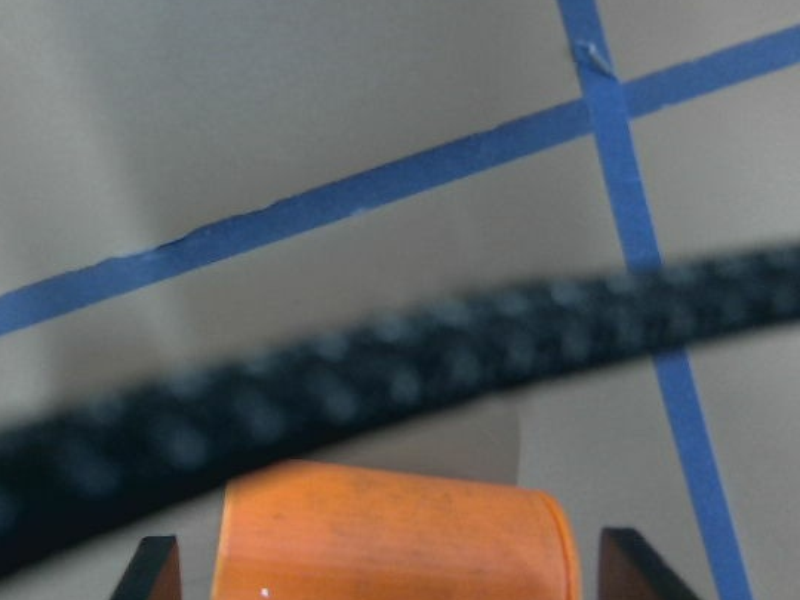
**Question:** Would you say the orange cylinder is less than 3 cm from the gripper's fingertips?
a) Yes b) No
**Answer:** a

